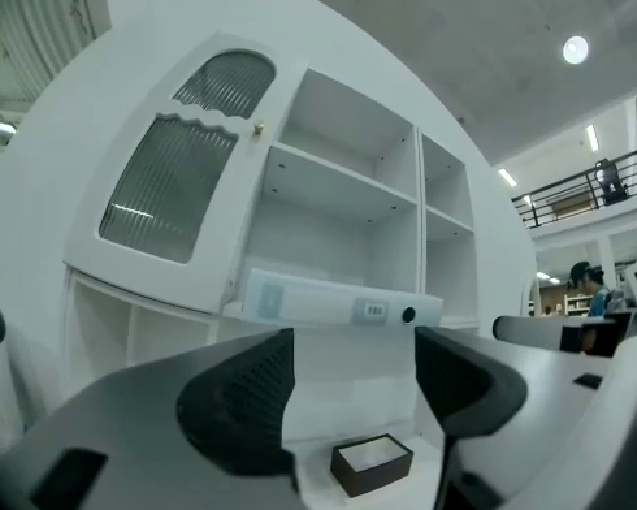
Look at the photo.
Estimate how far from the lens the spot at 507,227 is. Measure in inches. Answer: 49.9
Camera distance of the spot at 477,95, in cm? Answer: 220.9
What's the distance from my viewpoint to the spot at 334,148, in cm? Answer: 69.6
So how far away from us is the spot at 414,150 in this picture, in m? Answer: 0.516
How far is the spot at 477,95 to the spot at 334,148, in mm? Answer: 4146
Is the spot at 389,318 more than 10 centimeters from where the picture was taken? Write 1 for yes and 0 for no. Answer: 1
